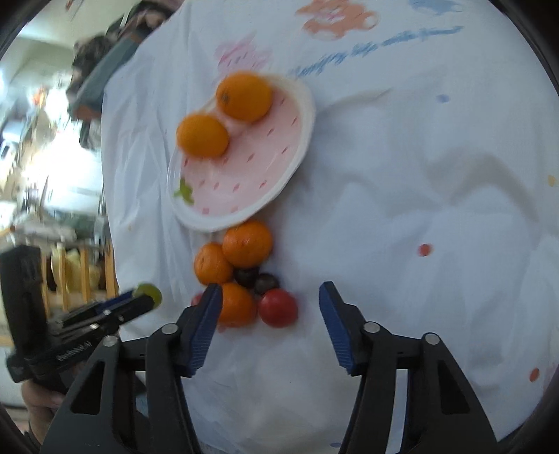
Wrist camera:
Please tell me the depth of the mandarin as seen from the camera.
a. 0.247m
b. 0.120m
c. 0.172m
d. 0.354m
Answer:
c
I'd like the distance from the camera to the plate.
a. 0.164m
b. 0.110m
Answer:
a
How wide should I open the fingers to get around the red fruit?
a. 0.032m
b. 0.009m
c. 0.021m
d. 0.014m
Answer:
a
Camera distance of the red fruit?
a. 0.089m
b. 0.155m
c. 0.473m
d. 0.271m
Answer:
b
